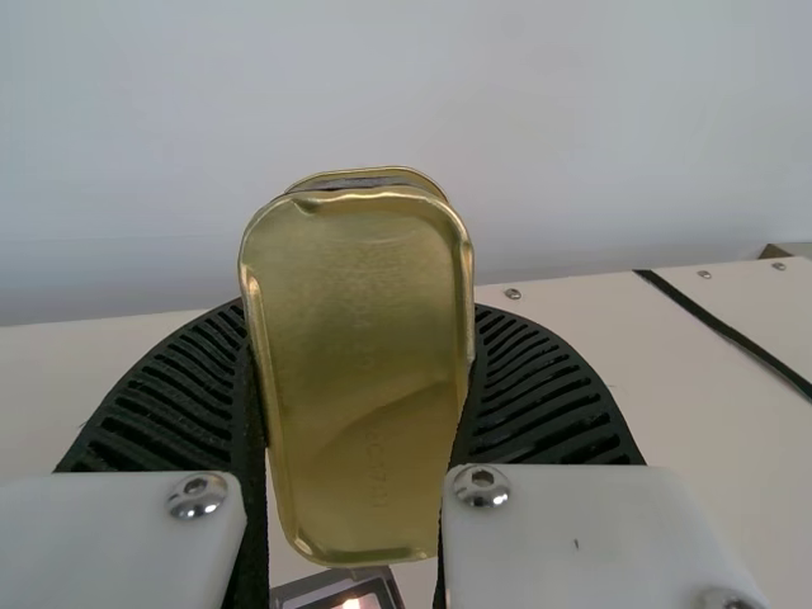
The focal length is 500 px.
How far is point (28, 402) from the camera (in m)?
0.259
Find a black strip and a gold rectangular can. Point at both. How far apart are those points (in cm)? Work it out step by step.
Black strip: at (650, 275), depth ≈ 50.3 cm
Gold rectangular can: at (357, 260), depth ≈ 9.9 cm
Offset in the image plane ≈ 26.0 cm
Depth offset = 50.3 - 9.9 = 40.4 cm
Straight-line distance = sqrt(offset in the image plane^2 + depth offset^2) = sqrt(26.0^2 + 40.4^2) = 48.0 cm
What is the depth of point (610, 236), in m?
0.519
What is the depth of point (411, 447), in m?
0.110
